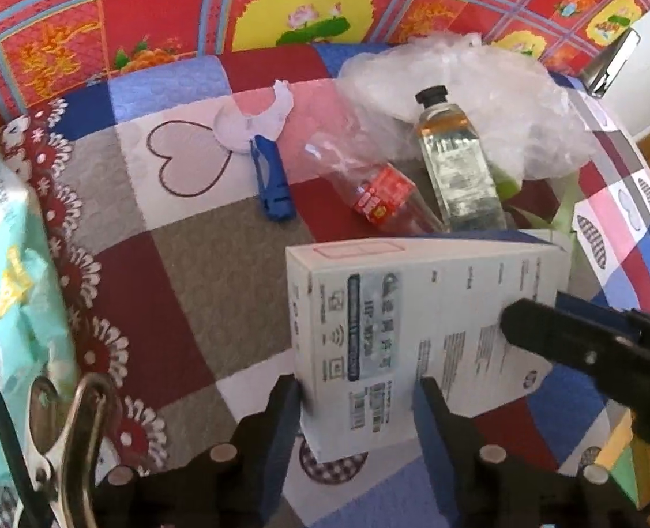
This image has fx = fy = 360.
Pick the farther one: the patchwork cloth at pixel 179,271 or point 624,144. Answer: Point 624,144
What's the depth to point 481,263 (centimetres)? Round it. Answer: ~12 cm
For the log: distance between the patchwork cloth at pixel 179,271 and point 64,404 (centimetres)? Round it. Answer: ~8 cm
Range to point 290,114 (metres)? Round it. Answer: ~0.21 m
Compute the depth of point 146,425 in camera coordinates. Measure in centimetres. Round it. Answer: ~13 cm
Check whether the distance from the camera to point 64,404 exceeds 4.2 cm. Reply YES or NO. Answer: YES
